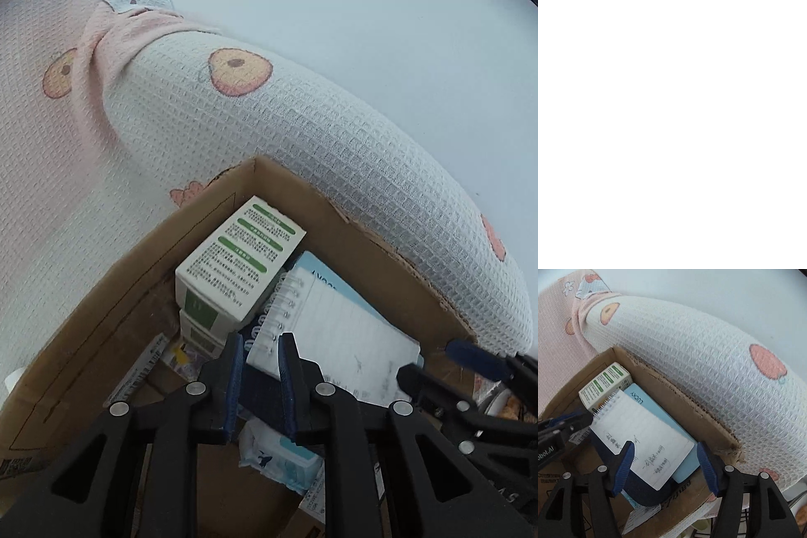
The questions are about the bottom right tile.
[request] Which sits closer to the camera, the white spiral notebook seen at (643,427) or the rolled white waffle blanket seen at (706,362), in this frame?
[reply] The rolled white waffle blanket is nearer.
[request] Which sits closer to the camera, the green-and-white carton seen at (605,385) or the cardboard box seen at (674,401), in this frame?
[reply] The cardboard box is nearer.
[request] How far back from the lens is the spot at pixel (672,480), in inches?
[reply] That's 6.5 inches.
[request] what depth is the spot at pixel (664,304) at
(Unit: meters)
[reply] The depth is 0.167 meters.
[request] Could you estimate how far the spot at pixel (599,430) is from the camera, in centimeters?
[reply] 16.9 centimeters.
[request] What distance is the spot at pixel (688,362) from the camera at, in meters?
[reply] About 0.142 meters from the camera.
